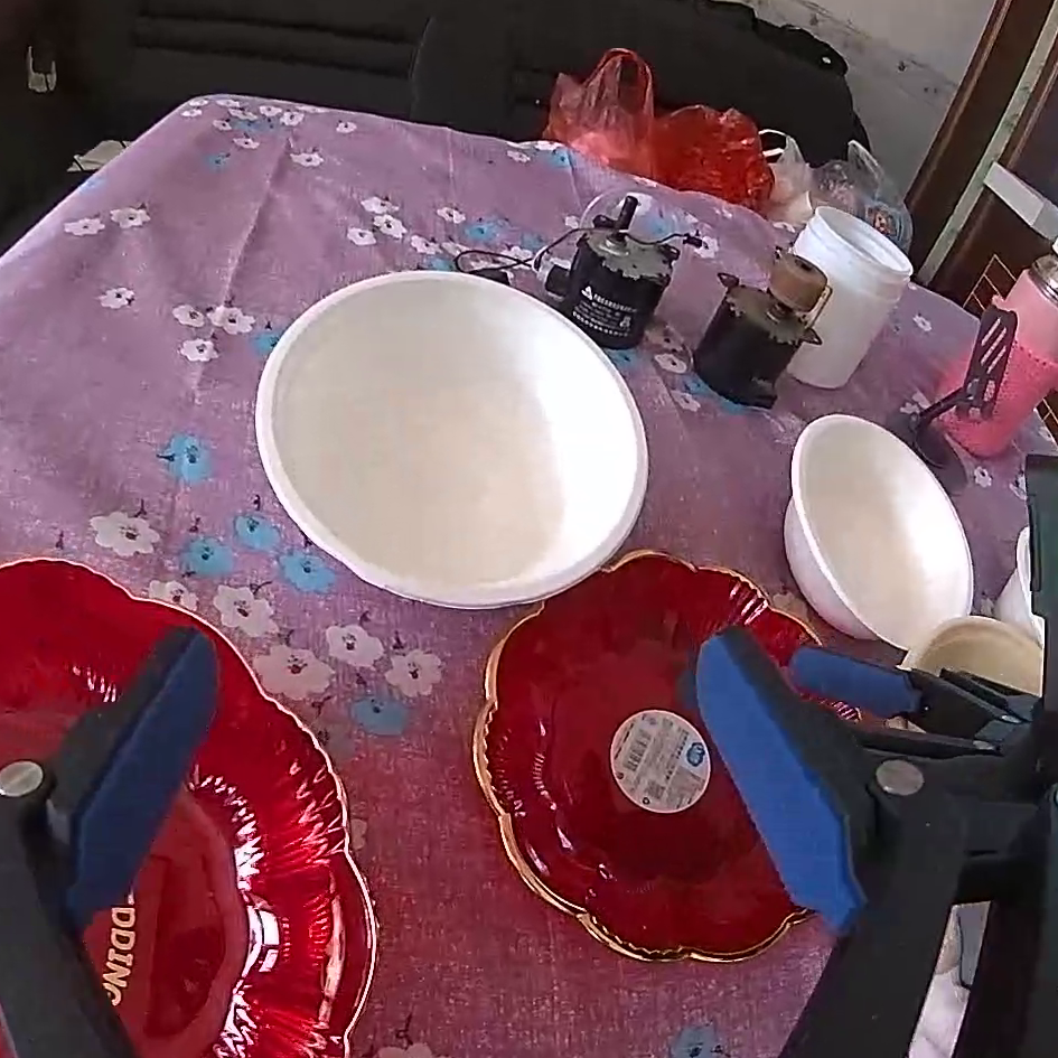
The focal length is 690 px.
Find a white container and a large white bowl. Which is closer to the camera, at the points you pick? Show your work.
White container: pixel (867, 268), depth ≈ 37.5 cm
Large white bowl: pixel (450, 440), depth ≈ 31.0 cm
Compare the depths: 31.0 < 37.5
Closer to the camera: large white bowl
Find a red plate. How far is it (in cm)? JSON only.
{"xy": [668, 874], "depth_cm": 20.3}
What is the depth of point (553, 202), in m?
0.534
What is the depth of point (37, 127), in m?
1.033
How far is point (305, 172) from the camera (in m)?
0.496
